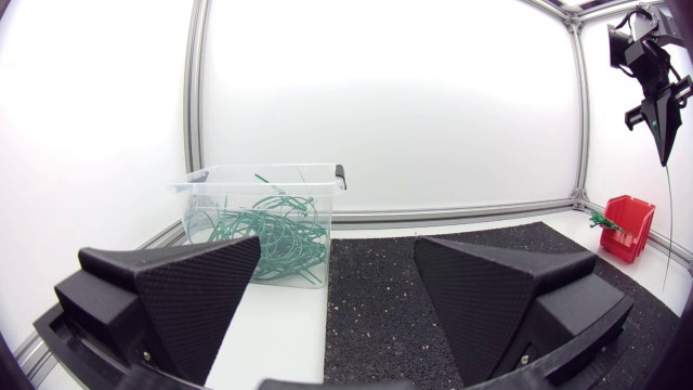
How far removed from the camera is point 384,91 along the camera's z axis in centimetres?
58.5

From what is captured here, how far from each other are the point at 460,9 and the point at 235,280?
808 mm

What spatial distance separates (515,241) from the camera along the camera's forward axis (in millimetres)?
440

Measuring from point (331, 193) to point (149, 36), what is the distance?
1.715 ft

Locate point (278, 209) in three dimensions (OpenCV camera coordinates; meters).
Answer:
(-0.077, 0.044, 0.322)

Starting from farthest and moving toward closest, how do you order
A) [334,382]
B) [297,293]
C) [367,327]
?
[297,293] → [367,327] → [334,382]

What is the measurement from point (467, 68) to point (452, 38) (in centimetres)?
9.6

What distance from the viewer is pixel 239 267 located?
0.076m

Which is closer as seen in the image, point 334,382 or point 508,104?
point 334,382

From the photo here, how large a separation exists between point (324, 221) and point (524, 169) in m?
0.694

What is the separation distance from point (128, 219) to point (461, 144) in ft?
2.672

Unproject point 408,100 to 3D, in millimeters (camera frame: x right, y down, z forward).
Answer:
(185, -196, 589)

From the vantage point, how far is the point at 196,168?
22.83 inches

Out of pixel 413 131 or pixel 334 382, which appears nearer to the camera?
pixel 334 382

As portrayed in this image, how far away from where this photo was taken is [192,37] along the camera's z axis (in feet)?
1.667

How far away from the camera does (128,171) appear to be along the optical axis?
1.159ft

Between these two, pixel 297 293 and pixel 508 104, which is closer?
pixel 297 293

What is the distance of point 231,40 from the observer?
0.553 m

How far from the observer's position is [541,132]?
1.967ft

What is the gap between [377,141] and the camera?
609 mm

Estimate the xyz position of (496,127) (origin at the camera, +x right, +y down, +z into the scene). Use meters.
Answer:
(0.469, -0.145, 0.600)

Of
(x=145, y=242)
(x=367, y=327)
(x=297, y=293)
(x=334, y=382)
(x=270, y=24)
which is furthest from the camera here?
(x=270, y=24)

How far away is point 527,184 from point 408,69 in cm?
54.1
